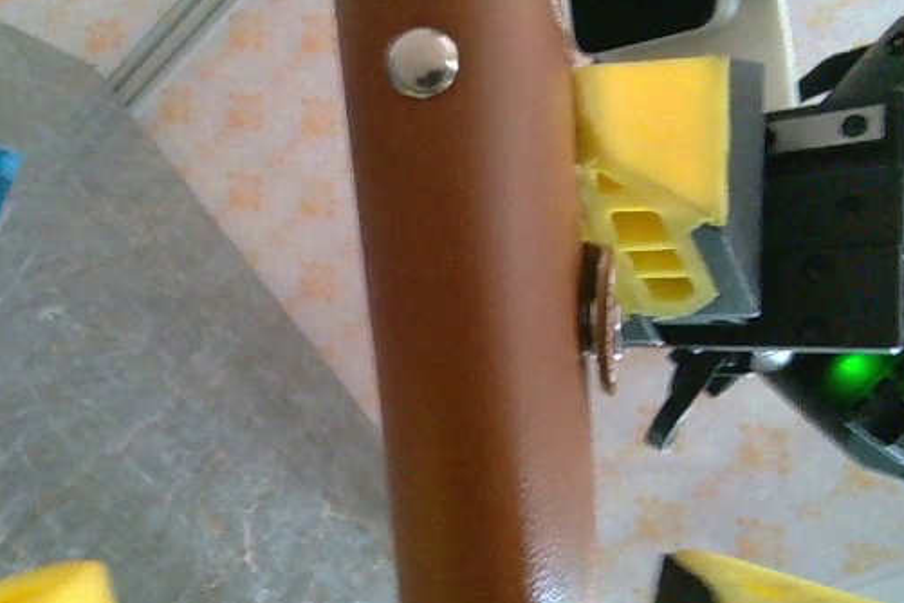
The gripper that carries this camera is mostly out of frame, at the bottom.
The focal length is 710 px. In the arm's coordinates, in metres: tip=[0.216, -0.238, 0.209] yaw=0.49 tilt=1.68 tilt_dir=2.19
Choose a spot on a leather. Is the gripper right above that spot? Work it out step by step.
Leather: at (466, 186)
Where the gripper would land: (388, 591)
Error right in the image ~ -0.032 m (measured parallel to the ground, though from here the point appears right of the landing spot)
Error up in the image ~ 0.007 m
Image right, in the arm's axes = (cos(yaw), sin(yaw)) = (cos(0.49), sin(0.49)) = (0.882, 0.471)
Image up, in the arm's axes = (-sin(yaw), cos(yaw)) = (-0.471, 0.882)
Move = error right * image right + error up * image up = -0.032 * (0.882, 0.471) + 0.007 * (-0.471, 0.882) = (-0.032, -0.009) m
Goal = tip + move = (0.216, -0.238) + (-0.032, -0.009) = (0.184, -0.247) m
Distance to move = sqrt((-0.032)**2 + (-0.009)**2) = 0.033 m
Lined up (within 0.02 m)? 0.033 >= 0.02, so no
